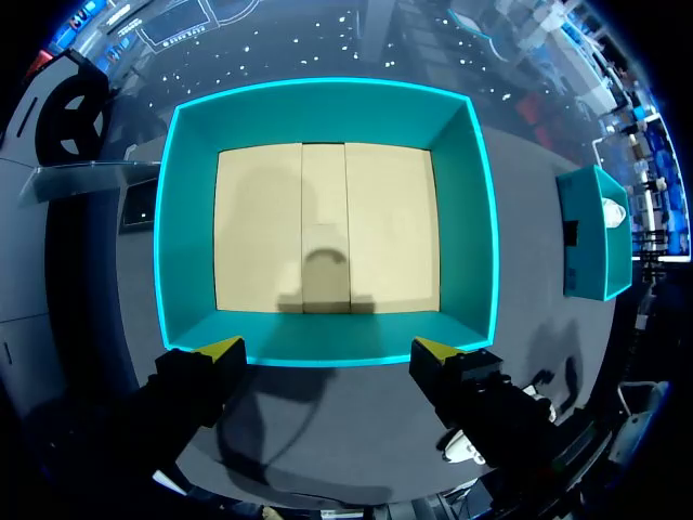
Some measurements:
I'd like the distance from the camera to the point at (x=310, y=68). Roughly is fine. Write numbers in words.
thirteen inches
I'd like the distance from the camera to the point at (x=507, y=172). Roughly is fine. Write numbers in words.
fourteen inches
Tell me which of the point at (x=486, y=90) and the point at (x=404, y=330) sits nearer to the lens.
the point at (x=404, y=330)
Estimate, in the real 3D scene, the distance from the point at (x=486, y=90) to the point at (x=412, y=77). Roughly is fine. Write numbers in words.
eight inches
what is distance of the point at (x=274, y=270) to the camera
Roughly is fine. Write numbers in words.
thirteen inches
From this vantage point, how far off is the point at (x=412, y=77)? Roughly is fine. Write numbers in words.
thirteen inches
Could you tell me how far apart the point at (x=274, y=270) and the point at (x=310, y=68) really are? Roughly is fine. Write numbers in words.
fifteen inches
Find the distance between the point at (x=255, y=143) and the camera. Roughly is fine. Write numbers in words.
twelve inches
